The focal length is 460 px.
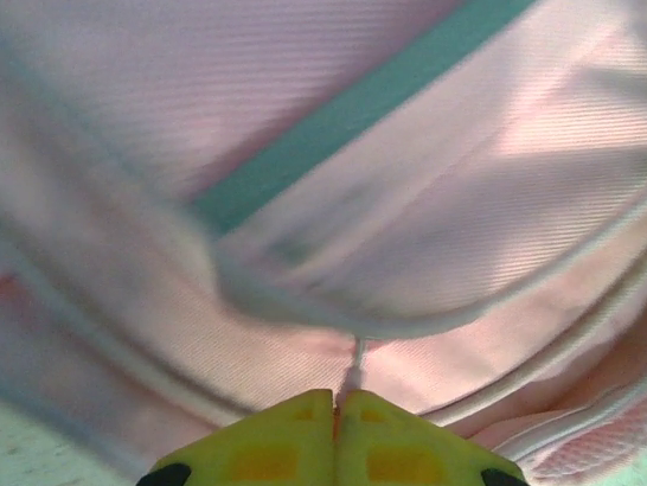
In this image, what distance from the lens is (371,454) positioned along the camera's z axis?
0.069 meters

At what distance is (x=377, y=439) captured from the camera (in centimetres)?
7.1

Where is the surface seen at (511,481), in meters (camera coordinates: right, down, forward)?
(0.025, 0.031, 0.059)

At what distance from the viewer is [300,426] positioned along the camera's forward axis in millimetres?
75

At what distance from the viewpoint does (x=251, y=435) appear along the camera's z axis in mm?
72

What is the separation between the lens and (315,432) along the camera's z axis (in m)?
0.072

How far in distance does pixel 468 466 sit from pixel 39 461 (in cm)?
16.7

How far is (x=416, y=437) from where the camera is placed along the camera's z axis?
7.0cm

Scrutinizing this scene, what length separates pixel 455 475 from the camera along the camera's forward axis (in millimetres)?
61

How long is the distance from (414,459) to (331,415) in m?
0.016

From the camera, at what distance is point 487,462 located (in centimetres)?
6.3

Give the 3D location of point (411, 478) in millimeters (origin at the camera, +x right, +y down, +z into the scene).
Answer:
(14, 37, 71)

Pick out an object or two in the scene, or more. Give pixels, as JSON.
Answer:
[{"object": "bag", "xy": [422, 202]}]

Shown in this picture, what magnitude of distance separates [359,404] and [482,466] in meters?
0.025
